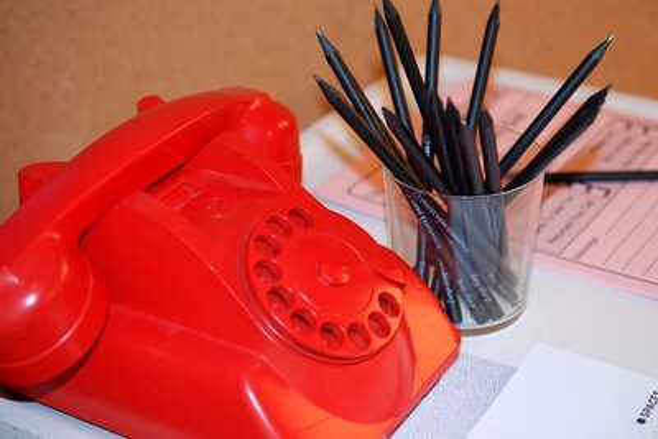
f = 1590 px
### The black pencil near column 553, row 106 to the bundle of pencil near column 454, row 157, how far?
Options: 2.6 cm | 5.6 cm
5.6 cm

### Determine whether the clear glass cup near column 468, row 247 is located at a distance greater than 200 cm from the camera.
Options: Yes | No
No

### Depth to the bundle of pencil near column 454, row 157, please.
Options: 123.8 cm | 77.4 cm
77.4 cm

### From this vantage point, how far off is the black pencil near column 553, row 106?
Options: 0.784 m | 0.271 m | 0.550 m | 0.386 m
0.784 m

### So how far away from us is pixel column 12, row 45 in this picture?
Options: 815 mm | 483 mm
815 mm

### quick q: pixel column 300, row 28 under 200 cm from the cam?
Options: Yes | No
Yes

